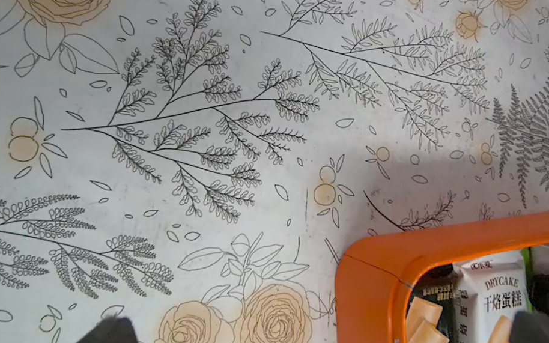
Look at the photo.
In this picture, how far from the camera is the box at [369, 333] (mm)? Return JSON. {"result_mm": 189}
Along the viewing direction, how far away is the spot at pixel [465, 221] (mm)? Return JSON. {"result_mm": 249}
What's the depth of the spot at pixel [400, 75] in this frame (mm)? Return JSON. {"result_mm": 235}
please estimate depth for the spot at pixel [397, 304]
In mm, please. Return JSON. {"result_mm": 170}
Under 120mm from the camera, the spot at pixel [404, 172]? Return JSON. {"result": false}
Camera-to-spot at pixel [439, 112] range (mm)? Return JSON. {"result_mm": 243}
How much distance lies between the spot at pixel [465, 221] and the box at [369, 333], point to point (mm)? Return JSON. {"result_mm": 104}
